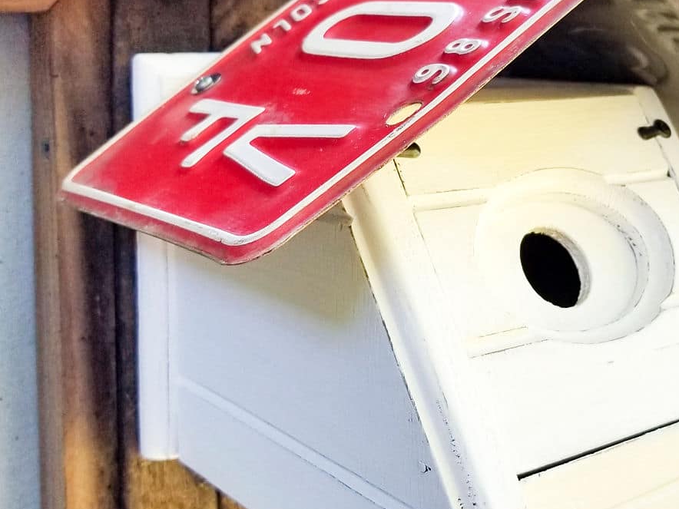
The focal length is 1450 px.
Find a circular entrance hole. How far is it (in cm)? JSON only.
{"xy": [550, 269], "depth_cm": 53.0}
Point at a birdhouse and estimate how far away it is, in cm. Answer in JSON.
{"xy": [461, 272], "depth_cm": 41.9}
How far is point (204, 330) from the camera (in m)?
0.483
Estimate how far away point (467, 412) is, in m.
0.395
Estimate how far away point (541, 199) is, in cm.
46.7
